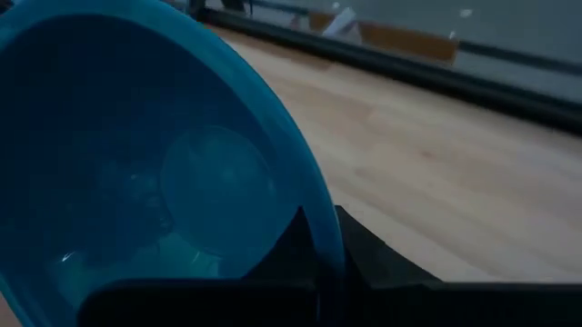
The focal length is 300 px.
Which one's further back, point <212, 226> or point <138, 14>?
point <212, 226>
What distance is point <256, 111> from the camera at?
around 0.075 meters
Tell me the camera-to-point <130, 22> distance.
around 0.083 meters
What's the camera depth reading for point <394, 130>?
around 0.282 meters
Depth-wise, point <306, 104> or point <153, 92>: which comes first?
point <153, 92>
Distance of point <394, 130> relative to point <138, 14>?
around 0.245 meters
